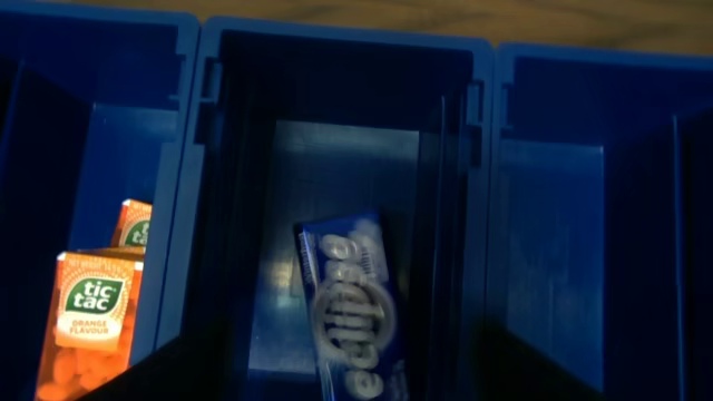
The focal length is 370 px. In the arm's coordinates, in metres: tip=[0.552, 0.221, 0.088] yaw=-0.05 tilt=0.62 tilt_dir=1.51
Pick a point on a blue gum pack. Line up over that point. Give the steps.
Blue gum pack: at (354, 306)
Spot straight below the gripper: (354, 294)
Error right in the image ≈ 0.000 m
Error up in the image ≈ -0.004 m
Image right, in the arm's axes = (cos(yaw), sin(yaw)) = (cos(-0.05), sin(-0.05)) = (0.999, -0.050)
Image up, in the arm's axes = (-sin(yaw), cos(yaw)) = (0.050, 0.999)
Move = error right · image right + error up · image up = 0.000 · (0.999, -0.050) + (-0.004) · (0.050, 0.999) = (0.000, -0.004) m
New position = tip + move = (0.552, 0.221) + (0.000, -0.004) = (0.552, 0.217) m
Distance to move = √(0.000² + (-0.004)²) = 0.004 m
Lined up before the move (within 0.02 m)? 0.004 < 0.02, so yes
